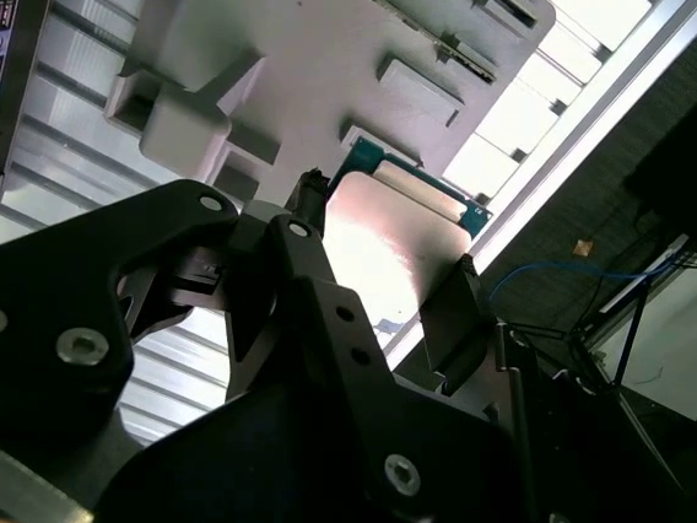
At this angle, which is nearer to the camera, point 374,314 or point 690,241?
point 374,314

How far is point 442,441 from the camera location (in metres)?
0.08

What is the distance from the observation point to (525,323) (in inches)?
57.38

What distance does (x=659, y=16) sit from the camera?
0.984ft

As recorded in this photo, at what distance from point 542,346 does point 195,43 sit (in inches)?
53.09

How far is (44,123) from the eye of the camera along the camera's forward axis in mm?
330

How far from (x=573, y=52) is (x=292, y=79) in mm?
179

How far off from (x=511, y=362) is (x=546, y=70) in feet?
0.89

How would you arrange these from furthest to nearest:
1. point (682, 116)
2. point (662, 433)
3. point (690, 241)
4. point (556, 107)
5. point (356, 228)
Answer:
1. point (662, 433)
2. point (682, 116)
3. point (690, 241)
4. point (556, 107)
5. point (356, 228)

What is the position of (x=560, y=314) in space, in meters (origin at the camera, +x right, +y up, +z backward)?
(0.627, -0.159, -1.440)

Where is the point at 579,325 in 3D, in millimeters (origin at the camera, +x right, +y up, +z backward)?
(635, -177, -1333)

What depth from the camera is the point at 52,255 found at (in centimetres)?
7.5

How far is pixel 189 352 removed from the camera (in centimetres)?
43.8

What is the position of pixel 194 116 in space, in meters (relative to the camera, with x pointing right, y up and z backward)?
(-0.060, 0.056, -0.187)

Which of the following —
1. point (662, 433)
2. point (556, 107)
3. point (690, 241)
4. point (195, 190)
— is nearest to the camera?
point (195, 190)

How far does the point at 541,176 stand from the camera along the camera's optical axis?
35.3 centimetres

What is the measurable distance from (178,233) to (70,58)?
288 mm

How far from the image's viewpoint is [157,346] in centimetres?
43.5

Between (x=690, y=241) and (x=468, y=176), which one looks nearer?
(x=468, y=176)

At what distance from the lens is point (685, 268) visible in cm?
117.1

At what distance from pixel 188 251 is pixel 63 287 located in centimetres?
3.2

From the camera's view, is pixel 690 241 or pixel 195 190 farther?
pixel 690 241

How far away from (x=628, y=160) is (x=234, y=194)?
1174 mm
